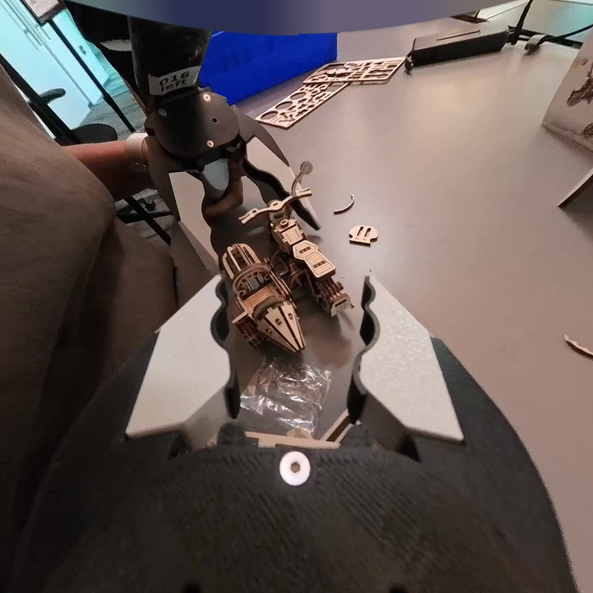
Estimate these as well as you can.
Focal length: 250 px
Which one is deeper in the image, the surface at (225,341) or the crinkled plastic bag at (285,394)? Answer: surface at (225,341)
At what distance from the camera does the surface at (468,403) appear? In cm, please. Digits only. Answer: 6.6
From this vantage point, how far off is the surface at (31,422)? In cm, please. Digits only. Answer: 11.1
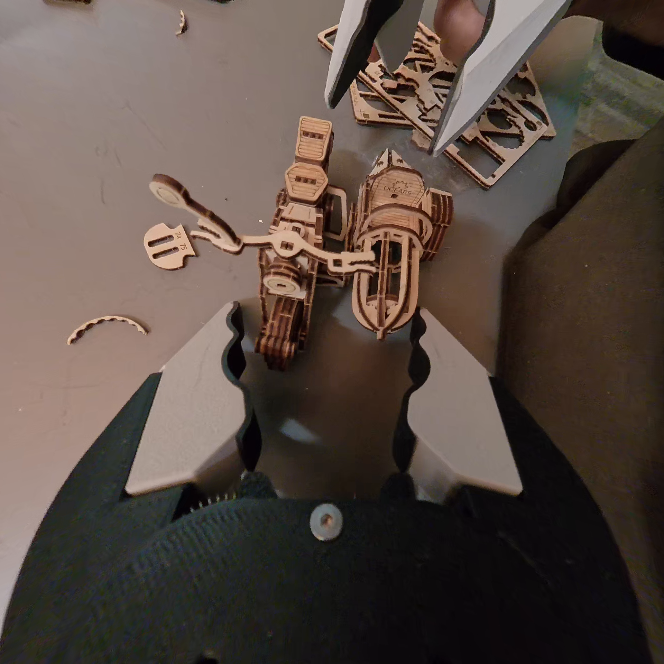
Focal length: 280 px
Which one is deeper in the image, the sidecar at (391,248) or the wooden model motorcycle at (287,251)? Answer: sidecar
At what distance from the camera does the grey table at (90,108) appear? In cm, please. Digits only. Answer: 16.4
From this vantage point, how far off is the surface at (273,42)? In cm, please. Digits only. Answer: 20.1
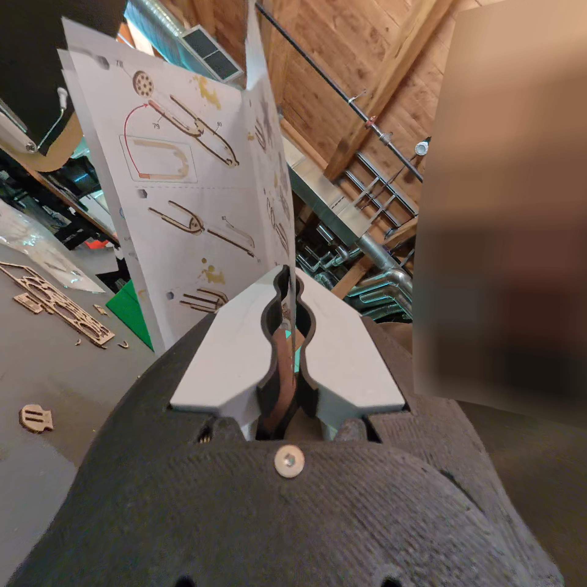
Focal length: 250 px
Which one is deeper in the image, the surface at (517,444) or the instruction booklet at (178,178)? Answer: surface at (517,444)
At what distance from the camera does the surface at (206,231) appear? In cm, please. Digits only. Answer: 16.1
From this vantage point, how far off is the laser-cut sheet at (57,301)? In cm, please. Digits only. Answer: 37.5
